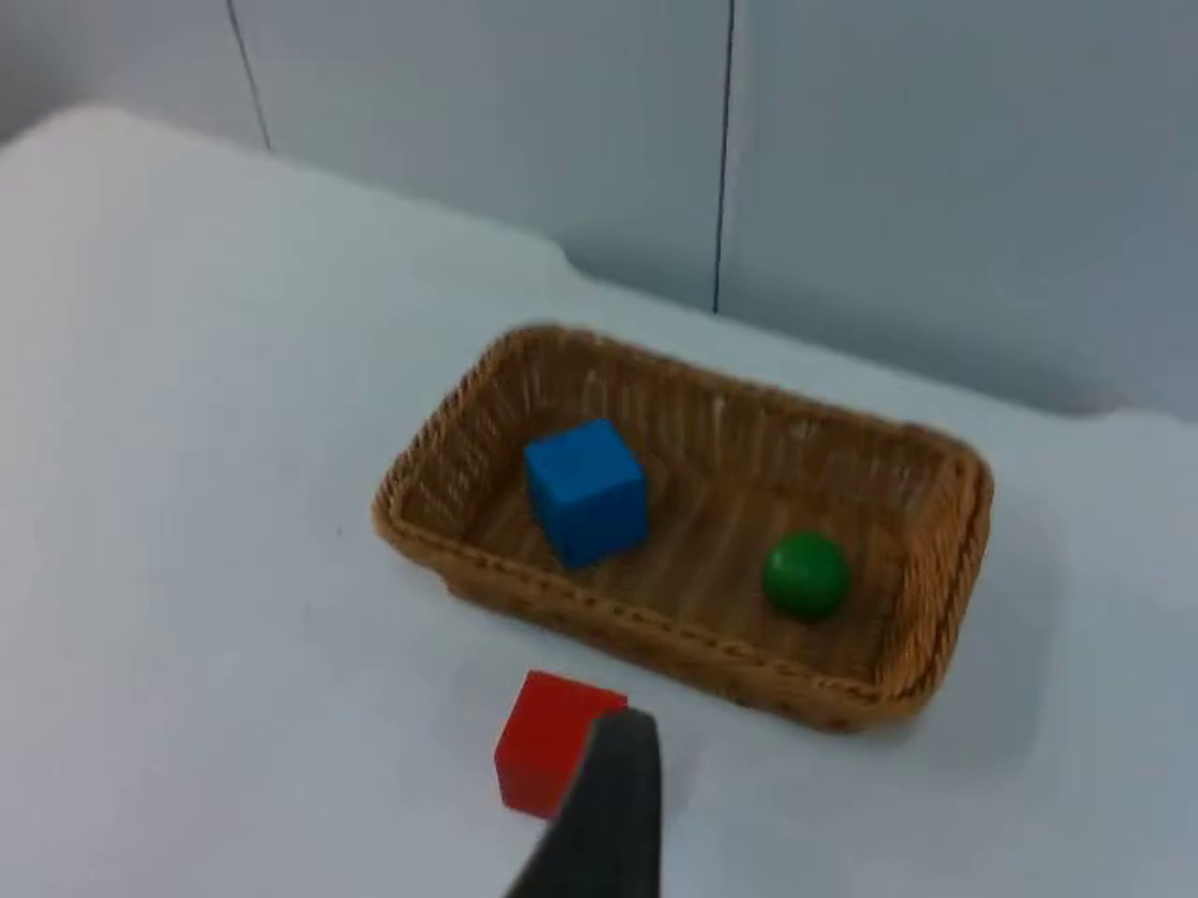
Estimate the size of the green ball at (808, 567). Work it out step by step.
Real span ≈ 4.3 cm
Edges: (795, 614), (818, 533)
Span in the image = sqrt((818 - 795)^2 + (614 - 533)^2) = 84 px
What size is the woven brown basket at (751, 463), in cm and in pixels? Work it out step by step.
Real span ≈ 29.5 cm
Edges: (416, 436), (965, 606)
Span in the image = sqrt((965 - 416)^2 + (606 - 436)^2) = 575 px
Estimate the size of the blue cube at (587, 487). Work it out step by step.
Real span ≈ 7.0 cm
Edges: (567, 431), (611, 553)
Span in the image = sqrt((611 - 567)^2 + (553 - 431)^2) = 130 px
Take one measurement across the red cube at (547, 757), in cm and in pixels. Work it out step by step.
Real span ≈ 6.4 cm
Edges: (524, 811), (579, 684)
Span in the image = sqrt((579 - 524)^2 + (811 - 684)^2) = 138 px
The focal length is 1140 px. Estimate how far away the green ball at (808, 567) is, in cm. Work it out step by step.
Distance = focal length * real span / span in the image = 1140 * 4.3 / 84 = 58.4 cm
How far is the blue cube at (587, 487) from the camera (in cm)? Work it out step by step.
Distance = focal length * real span / span in the image = 1140 * 7.0 / 130 = 61.4 cm
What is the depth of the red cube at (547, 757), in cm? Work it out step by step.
Distance = focal length * real span / span in the image = 1140 * 6.4 / 138 = 52.9 cm
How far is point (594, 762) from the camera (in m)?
0.103
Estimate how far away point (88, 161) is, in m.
0.951
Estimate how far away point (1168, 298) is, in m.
0.658
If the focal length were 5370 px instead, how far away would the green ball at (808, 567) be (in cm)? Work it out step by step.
Distance = focal length * real span / span in the image = 5370 * 4.3 / 84 = 274.9 cm
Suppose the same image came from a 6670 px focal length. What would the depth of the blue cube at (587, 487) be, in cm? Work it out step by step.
Distance = focal length * real span / span in the image = 6670 * 7.0 / 130 = 359.2 cm
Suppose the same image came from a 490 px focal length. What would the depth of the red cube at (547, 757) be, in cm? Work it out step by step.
Distance = focal length * real span / span in the image = 490 * 6.4 / 138 = 22.7 cm
